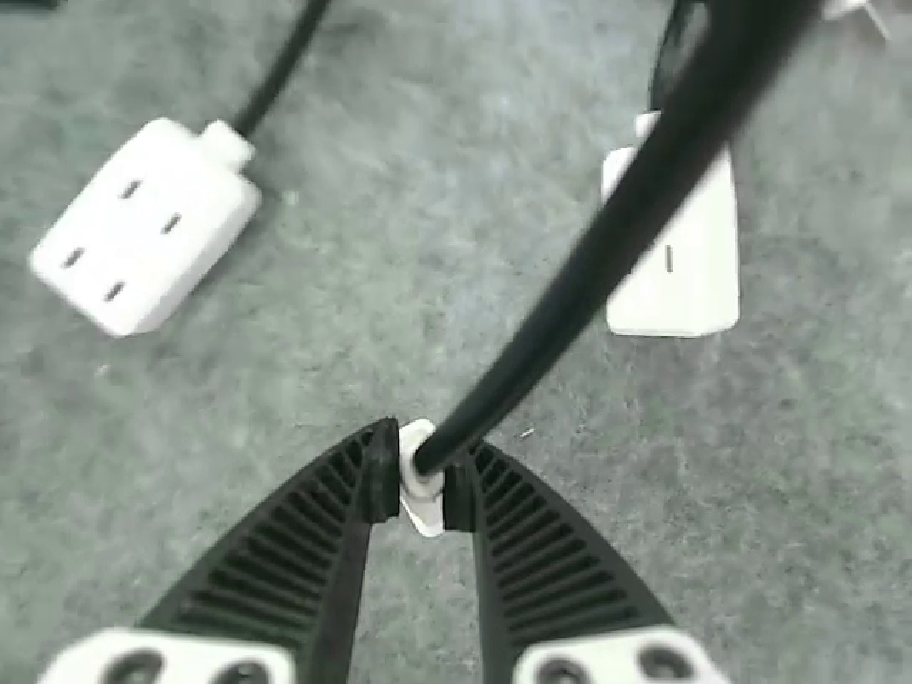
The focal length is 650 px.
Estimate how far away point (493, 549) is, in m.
0.10
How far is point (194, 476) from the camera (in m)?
0.19
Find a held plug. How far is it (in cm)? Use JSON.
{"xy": [416, 492], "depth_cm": 12.7}
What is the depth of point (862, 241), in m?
0.20
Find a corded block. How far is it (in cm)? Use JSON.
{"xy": [143, 221], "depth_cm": 16.1}
